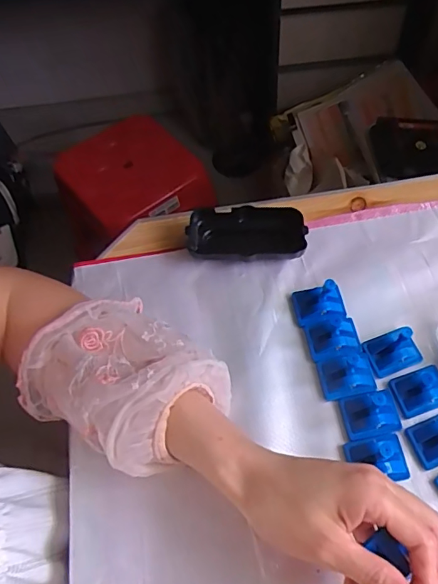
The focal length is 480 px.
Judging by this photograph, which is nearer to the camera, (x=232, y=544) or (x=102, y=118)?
(x=232, y=544)

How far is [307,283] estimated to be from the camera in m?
0.453

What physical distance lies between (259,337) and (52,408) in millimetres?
173

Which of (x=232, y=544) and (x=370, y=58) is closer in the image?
(x=232, y=544)

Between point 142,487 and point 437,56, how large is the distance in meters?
1.202

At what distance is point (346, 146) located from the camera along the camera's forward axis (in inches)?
46.61

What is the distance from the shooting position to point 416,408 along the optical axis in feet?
1.237

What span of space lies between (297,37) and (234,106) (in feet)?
1.279

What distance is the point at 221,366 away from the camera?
1.218 feet

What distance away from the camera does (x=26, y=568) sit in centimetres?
35.4

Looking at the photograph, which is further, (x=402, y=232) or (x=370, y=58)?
(x=370, y=58)

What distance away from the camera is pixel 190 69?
1.348 metres

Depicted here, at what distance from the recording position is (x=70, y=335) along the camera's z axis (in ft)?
1.212

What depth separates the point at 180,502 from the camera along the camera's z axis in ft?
1.185

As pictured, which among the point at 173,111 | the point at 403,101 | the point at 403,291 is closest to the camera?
the point at 403,291

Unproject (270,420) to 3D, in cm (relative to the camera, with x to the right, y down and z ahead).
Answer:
(4.3, 10.3, 39.0)

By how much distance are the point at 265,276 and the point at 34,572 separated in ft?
0.942

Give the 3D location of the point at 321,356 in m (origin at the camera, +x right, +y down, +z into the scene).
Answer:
(0.089, 0.055, 0.408)

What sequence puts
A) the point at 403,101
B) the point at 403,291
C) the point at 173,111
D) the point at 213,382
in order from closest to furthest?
the point at 213,382 < the point at 403,291 < the point at 403,101 < the point at 173,111

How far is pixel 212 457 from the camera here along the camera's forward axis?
1.071ft

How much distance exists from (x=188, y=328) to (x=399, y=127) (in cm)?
79.6

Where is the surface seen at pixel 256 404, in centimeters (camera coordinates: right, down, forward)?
(3.2, 9.1, 39.7)
